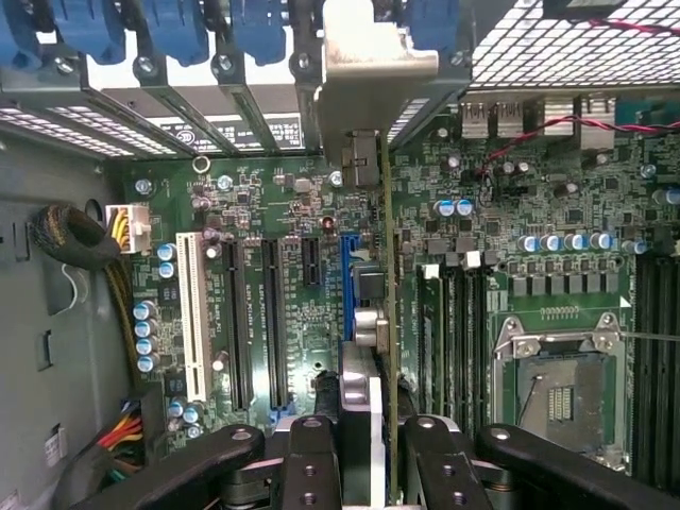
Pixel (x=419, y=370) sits 9.0 in from the camera.
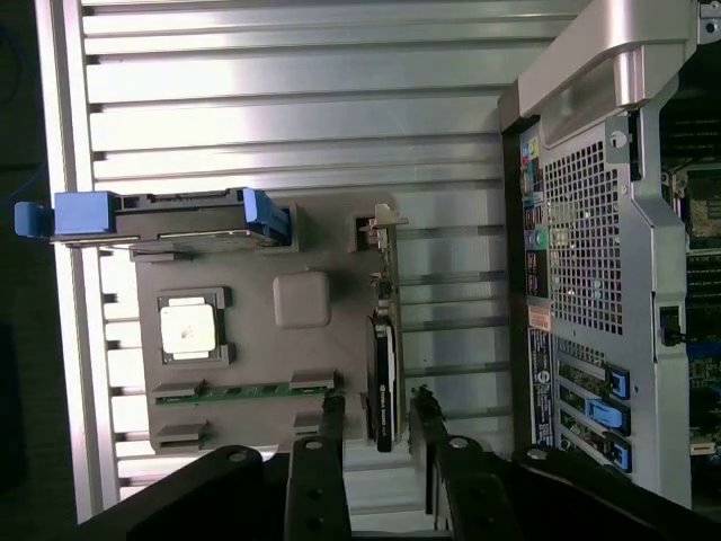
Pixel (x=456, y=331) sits 15.1 in from the camera.
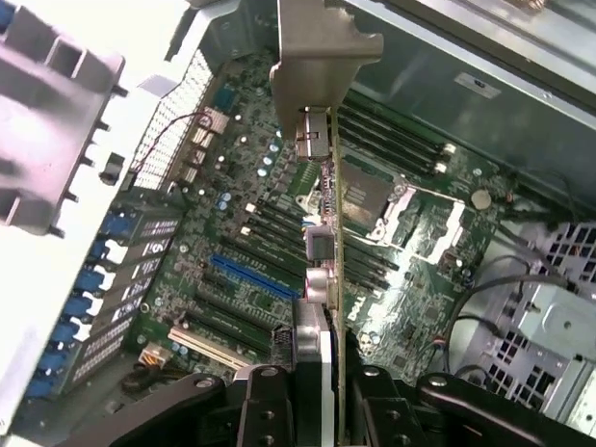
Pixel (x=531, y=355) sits 13.4 in from the camera.
